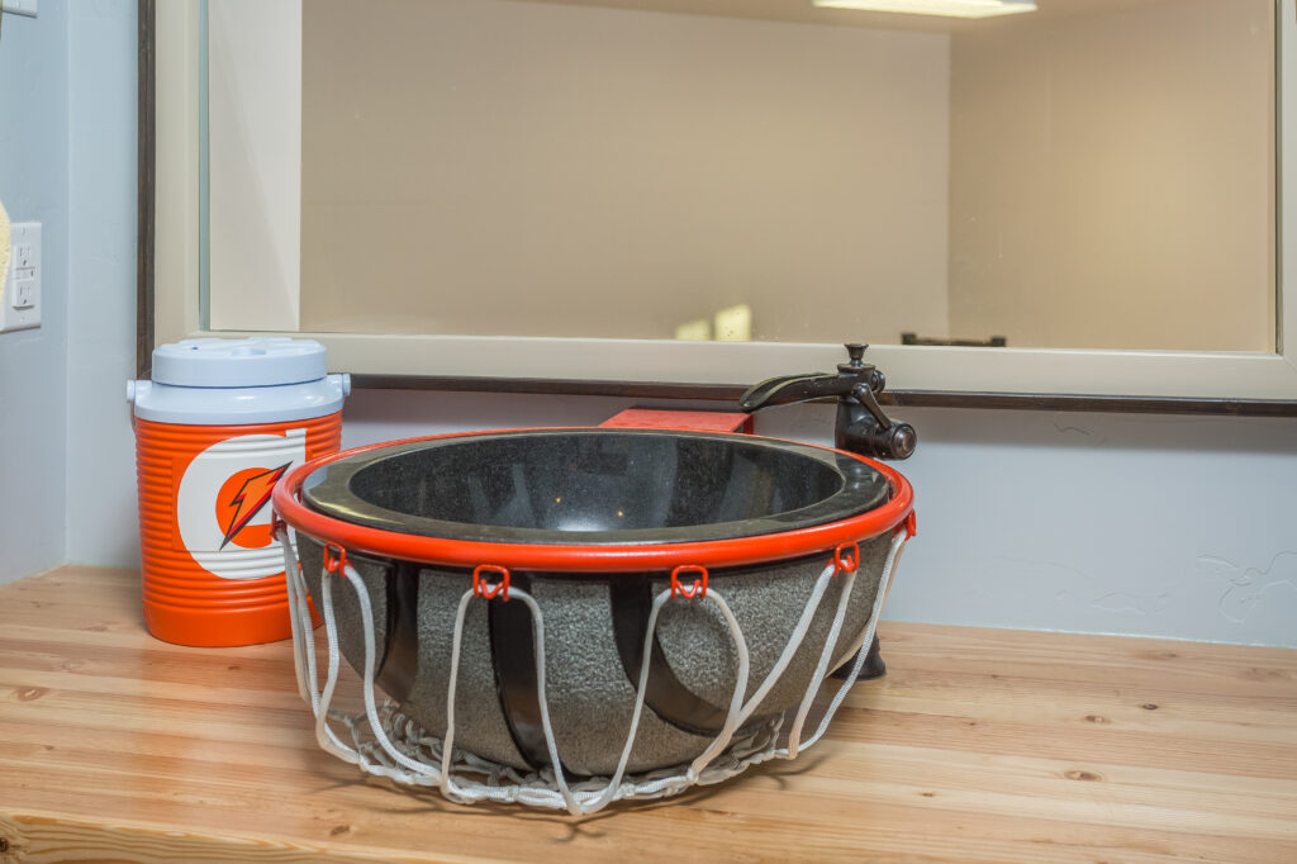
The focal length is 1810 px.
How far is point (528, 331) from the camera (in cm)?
181.8
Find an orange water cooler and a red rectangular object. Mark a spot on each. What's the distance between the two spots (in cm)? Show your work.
Orange water cooler: pixel (223, 480), depth ≈ 163.6 cm
Red rectangular object: pixel (682, 421), depth ≈ 171.4 cm
Difference in the image plane ≈ 41.9 cm
Depth difference = 171.4 - 163.6 = 7.8 cm
Total distance = √(difference in the image plane² + depth difference²) = √(41.9² + 7.8²) = 42.6 cm
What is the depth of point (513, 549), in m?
1.213
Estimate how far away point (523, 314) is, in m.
1.820
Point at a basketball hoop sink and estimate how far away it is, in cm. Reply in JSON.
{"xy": [595, 589], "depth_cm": 122.3}
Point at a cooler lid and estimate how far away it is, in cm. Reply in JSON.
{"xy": [238, 362], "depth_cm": 163.6}
